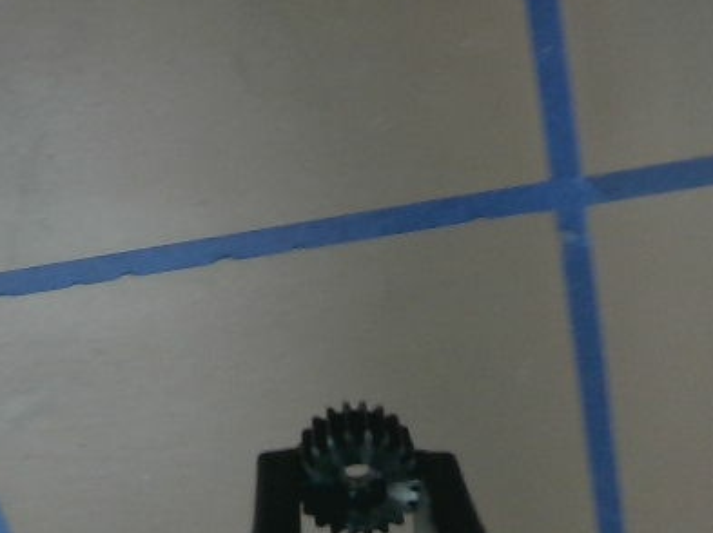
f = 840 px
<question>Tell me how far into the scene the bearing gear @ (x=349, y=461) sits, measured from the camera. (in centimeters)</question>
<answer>14.9 cm.</answer>
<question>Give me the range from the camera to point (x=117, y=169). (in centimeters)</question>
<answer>27.6 cm.</answer>
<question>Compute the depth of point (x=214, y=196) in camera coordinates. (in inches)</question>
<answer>11.0 in.</answer>
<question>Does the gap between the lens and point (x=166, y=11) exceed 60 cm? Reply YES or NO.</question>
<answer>NO.</answer>
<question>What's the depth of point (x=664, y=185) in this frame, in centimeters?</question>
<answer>27.4 cm.</answer>
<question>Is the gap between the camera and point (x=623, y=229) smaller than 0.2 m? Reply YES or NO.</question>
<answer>NO.</answer>
